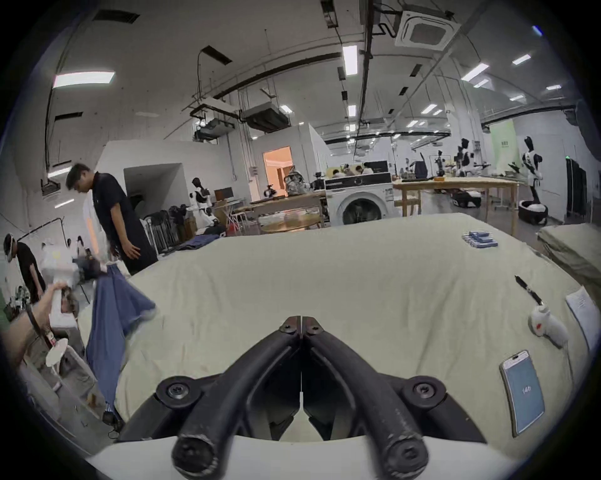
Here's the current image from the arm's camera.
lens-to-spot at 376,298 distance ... 0.388 m
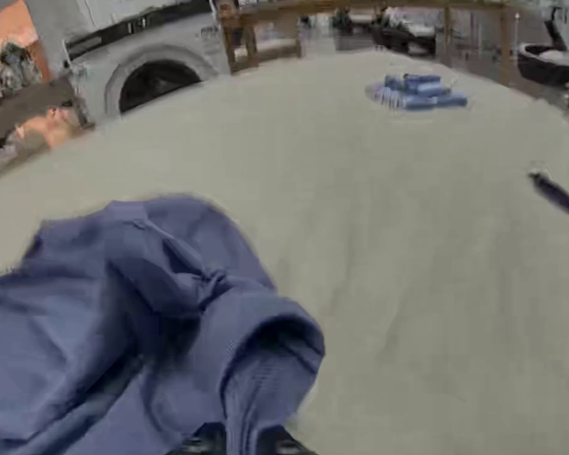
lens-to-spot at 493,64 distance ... 3.425 m
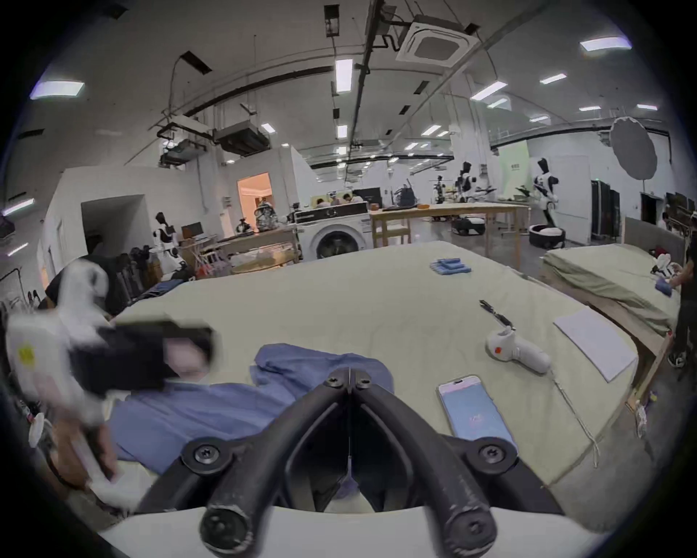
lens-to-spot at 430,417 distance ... 0.235 m
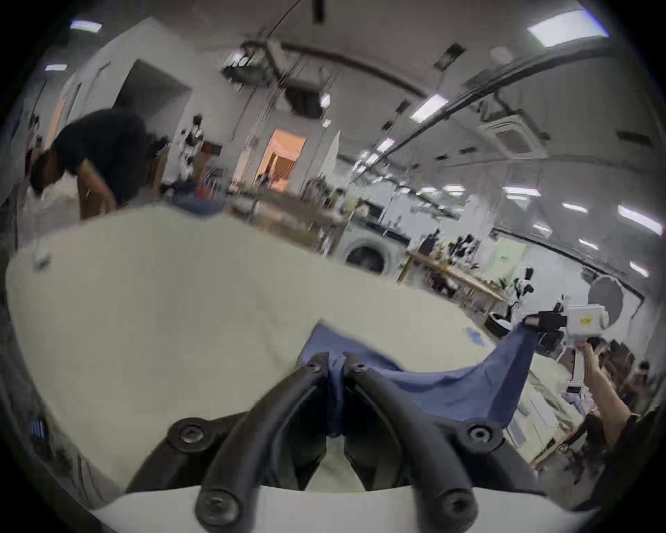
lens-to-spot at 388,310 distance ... 0.798 m
